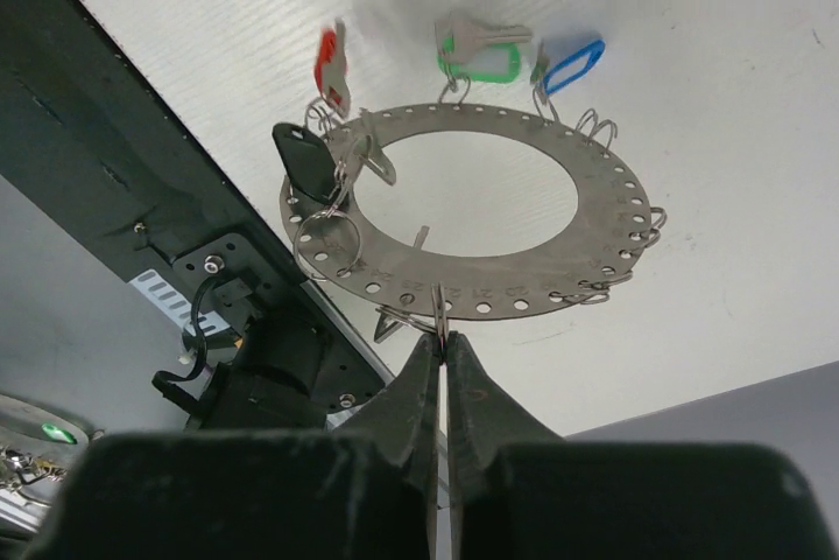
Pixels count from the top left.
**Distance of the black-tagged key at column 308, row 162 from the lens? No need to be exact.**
Approximately 18 cm

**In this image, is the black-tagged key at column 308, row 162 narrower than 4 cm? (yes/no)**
Yes

